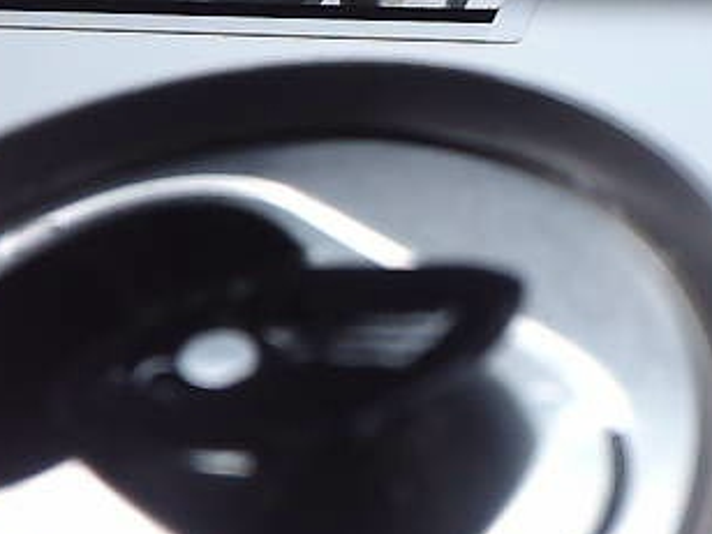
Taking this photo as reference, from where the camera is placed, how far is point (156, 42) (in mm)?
440

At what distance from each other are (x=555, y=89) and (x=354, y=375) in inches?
5.92

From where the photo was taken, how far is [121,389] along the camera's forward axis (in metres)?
0.269

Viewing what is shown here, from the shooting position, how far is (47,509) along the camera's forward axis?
0.244m

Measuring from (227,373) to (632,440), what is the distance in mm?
101

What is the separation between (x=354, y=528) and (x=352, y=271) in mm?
84

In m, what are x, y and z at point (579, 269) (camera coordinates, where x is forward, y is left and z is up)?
(0.280, -0.060, -0.001)

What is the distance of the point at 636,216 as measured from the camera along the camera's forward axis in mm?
297

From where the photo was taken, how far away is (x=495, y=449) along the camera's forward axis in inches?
9.26

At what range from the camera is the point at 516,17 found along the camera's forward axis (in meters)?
0.409

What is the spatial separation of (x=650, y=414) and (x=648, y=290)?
4.4 centimetres

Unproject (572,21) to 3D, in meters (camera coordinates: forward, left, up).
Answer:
(0.403, -0.085, 0.096)

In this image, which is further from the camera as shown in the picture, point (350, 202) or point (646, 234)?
point (350, 202)

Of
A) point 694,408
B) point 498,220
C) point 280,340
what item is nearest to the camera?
point 694,408

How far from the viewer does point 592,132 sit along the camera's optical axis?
1.092 ft

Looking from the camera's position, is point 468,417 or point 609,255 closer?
point 468,417

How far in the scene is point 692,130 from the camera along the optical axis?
32.5cm

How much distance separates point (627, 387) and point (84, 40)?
298 millimetres

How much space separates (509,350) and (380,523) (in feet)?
0.188

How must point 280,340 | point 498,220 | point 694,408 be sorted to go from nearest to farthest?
point 694,408
point 280,340
point 498,220

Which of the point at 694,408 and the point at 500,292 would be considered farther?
the point at 500,292

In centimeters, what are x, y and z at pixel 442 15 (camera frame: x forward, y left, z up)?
(42.0, -3.5, 10.2)

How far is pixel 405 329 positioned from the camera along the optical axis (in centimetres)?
27.0
